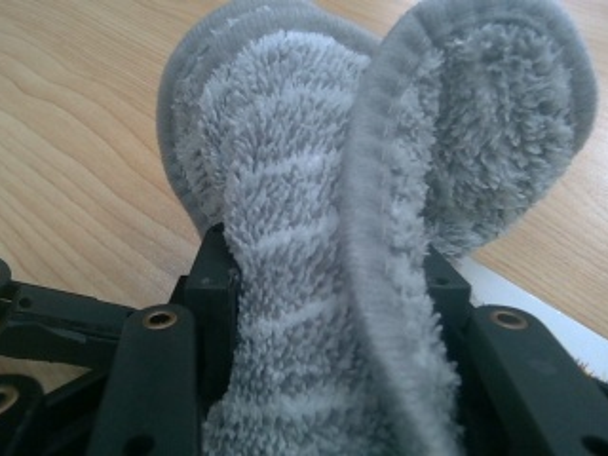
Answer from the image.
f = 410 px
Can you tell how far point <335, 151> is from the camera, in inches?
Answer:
3 in
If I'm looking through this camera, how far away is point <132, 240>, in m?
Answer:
0.15 m
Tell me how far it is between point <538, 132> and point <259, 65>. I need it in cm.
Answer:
6 cm
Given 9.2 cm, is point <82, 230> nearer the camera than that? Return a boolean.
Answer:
False
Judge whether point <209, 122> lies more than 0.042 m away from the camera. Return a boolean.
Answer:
True
